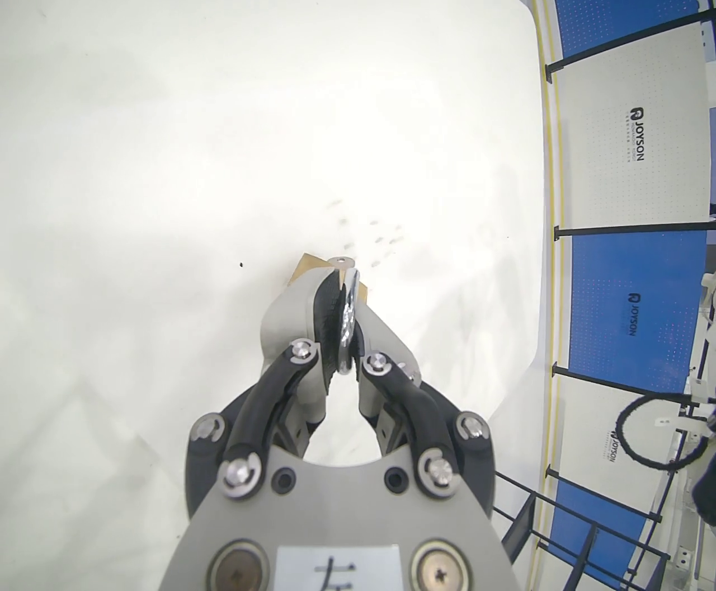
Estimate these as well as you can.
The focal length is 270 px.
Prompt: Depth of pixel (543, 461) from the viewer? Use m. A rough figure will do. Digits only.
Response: 3.49

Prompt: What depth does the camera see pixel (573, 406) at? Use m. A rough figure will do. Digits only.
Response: 3.05

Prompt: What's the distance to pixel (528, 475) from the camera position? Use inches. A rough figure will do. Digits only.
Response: 122

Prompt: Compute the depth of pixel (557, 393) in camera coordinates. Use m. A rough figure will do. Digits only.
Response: 3.15

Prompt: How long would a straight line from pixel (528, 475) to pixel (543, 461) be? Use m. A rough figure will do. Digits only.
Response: 0.65

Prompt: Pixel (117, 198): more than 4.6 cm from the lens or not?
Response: Yes

